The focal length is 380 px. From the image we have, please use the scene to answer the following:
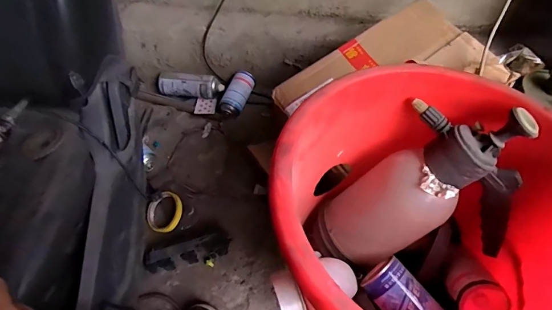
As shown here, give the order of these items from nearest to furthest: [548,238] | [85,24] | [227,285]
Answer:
[548,238], [85,24], [227,285]

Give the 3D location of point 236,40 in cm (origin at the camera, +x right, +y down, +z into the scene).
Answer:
(-11.4, -33.5, 110.3)

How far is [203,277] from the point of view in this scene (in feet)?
2.798

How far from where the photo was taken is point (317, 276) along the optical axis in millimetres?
324

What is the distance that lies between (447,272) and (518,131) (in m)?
0.229

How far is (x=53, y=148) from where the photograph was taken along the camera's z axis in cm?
68.3

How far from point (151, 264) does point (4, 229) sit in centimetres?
32.4

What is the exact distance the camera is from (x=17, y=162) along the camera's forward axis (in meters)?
0.639

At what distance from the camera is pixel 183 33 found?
3.349 feet

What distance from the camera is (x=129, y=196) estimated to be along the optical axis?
809 mm

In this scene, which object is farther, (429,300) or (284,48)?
(284,48)

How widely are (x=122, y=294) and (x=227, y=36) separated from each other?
0.722 metres

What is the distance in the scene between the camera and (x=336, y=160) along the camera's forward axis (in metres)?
0.593

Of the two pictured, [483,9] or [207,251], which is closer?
[207,251]

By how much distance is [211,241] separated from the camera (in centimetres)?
86.0

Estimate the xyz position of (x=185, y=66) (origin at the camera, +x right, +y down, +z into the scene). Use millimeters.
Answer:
(-286, -279, 1190)

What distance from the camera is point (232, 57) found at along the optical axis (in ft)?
3.715

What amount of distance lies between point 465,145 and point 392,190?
0.364 ft

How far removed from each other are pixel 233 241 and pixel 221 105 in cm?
41.8

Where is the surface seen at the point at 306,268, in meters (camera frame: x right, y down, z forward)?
(0.027, 0.099, 0.330)

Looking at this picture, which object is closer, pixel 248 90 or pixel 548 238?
pixel 548 238

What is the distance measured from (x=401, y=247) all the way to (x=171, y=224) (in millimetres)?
547

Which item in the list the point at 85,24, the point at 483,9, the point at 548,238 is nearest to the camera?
the point at 548,238
